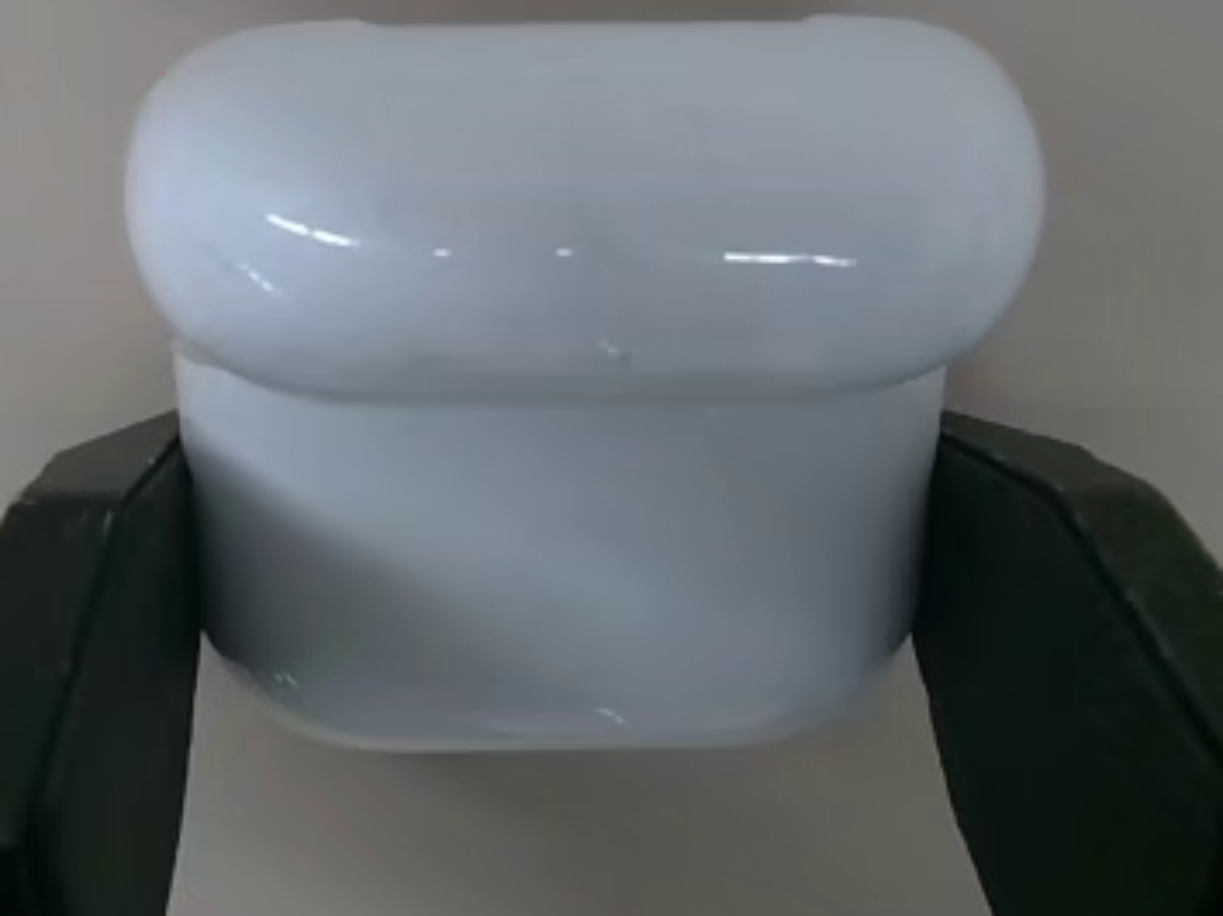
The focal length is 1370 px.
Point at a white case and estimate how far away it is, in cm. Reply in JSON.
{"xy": [568, 399], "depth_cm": 7.5}
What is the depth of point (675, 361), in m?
0.073
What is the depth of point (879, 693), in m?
0.097
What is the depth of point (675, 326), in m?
0.072
